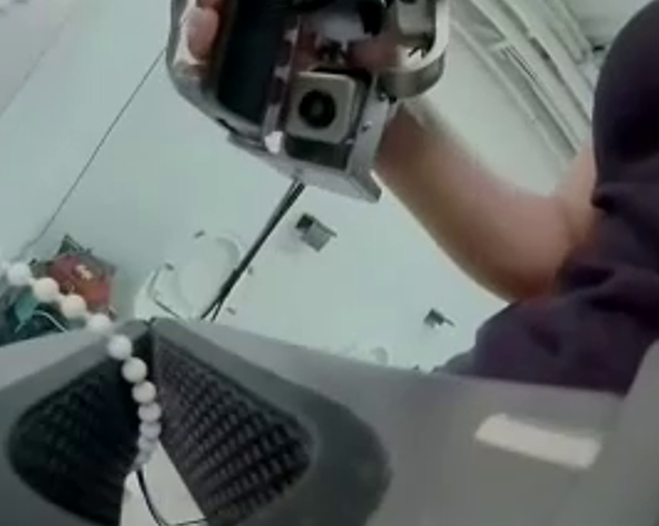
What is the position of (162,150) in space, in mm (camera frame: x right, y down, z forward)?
(-757, -512, 1590)

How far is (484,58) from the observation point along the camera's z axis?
2321mm

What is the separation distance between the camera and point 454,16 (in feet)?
6.88

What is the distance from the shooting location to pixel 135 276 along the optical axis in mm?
1566

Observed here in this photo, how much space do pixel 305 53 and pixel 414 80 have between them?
0.06m

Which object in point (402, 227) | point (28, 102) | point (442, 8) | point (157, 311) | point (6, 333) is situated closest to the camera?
point (442, 8)

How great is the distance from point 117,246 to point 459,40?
2354 millimetres

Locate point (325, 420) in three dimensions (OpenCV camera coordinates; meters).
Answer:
(0.001, 0.029, 0.074)

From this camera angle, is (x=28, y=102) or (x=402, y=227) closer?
(x=28, y=102)

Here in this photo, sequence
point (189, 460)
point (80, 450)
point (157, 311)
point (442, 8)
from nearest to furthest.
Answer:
point (80, 450) < point (189, 460) < point (442, 8) < point (157, 311)

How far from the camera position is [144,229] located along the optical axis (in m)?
1.67

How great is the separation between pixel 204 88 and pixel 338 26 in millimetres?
72

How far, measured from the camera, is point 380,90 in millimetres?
185

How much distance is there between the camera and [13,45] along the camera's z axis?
0.17 metres

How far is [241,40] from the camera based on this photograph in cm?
15.4

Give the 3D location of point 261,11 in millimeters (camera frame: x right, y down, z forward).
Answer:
(-23, -117, 153)

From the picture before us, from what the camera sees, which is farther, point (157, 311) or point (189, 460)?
point (157, 311)

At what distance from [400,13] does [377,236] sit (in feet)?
7.31

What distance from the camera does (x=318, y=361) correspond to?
0.311 feet

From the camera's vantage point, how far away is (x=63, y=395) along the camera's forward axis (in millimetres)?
66

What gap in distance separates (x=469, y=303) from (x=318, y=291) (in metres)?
1.26

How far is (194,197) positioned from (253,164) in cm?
35.0

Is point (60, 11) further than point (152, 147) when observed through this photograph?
No
